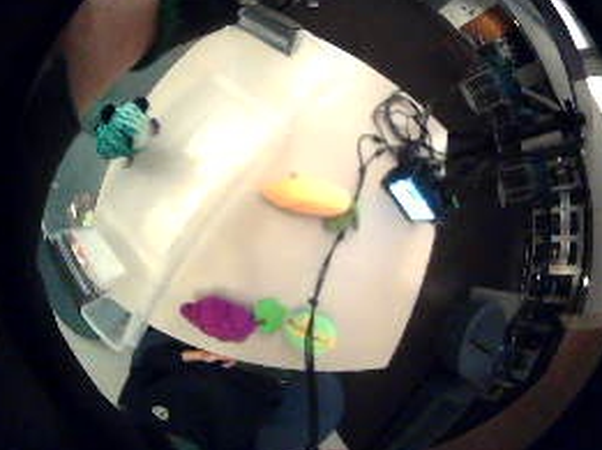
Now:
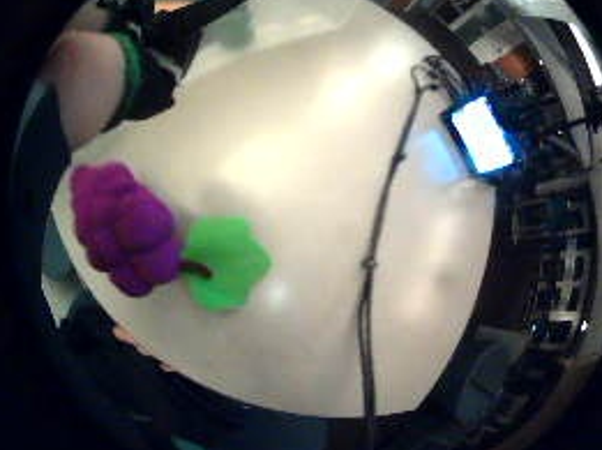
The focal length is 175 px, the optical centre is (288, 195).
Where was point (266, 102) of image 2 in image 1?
[251, 230]
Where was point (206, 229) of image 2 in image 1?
[242, 304]
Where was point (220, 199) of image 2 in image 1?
[243, 288]
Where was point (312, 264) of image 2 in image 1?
[291, 306]
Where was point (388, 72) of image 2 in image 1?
[333, 161]
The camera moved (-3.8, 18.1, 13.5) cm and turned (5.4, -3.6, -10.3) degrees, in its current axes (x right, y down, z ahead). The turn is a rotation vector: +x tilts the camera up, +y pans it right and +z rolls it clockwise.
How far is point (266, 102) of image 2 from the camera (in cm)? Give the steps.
In image 1: (251, 230)
Lens distortion: too large to triangulate
Depth by eye ≈ 17.4 cm
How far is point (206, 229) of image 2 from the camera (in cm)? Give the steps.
In image 1: (242, 304)
Lens distortion: too large to triangulate
Depth by eye ≈ 13.2 cm
